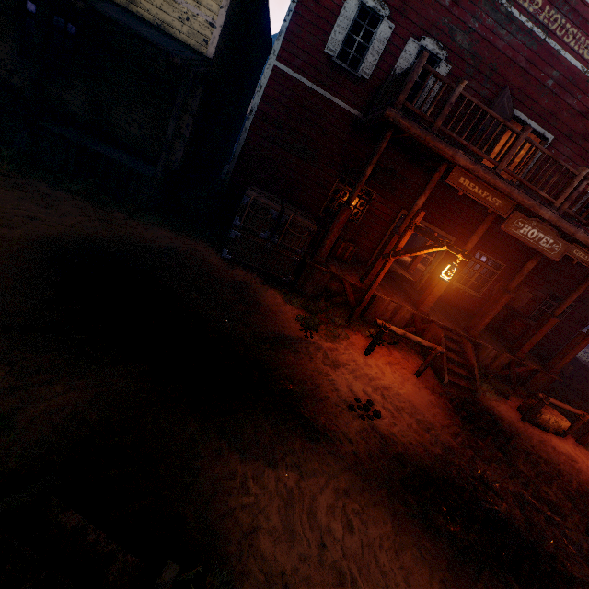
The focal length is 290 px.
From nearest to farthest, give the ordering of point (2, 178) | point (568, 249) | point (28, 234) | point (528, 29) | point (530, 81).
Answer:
1. point (28, 234)
2. point (2, 178)
3. point (568, 249)
4. point (528, 29)
5. point (530, 81)

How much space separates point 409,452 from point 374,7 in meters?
10.7

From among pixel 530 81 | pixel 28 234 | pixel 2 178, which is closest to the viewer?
pixel 28 234

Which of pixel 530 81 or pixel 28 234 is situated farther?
pixel 530 81

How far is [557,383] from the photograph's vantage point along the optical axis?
44.6 ft

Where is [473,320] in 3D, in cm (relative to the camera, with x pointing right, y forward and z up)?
(571, 940, -84)

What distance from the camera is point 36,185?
6.55 metres

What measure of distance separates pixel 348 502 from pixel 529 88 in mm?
12083

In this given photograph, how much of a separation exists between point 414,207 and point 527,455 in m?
6.32

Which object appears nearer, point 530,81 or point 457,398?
point 457,398

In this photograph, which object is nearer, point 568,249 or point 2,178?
point 2,178

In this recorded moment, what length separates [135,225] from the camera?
7.16 metres

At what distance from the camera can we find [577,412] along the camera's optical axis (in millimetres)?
8141

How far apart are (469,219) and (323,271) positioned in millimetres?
6340

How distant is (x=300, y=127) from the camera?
9109 millimetres

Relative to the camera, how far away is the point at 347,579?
9.20ft

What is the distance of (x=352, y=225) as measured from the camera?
365 inches

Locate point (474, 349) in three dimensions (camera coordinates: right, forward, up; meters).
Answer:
(5.84, 9.56, -1.78)

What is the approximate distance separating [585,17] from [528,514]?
12.6 meters

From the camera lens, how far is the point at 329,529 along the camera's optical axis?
314cm

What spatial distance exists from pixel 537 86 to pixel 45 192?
13.7m

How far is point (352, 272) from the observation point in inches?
359

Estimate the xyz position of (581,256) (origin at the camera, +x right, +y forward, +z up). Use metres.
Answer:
(7.64, 7.85, 1.02)
